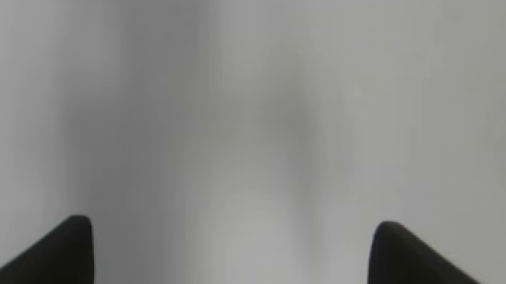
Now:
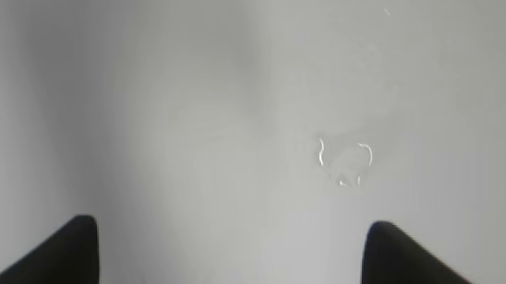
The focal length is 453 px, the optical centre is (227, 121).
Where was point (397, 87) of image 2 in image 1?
out of view
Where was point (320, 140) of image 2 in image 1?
out of view
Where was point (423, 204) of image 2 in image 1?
out of view
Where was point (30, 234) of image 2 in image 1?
out of view
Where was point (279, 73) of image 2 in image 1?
out of view
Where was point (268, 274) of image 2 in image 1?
out of view
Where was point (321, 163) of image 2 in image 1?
out of view
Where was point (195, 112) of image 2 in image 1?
out of view
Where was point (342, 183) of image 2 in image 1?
out of view
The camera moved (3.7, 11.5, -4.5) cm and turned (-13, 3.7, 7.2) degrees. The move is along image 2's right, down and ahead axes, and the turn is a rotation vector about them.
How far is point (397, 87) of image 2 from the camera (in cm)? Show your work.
Same point in image 1: out of view, so can't triangulate
Depth ≈ 30.7 cm
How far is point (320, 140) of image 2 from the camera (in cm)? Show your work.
Same point in image 1: out of view, so can't triangulate
Depth ≈ 31.0 cm
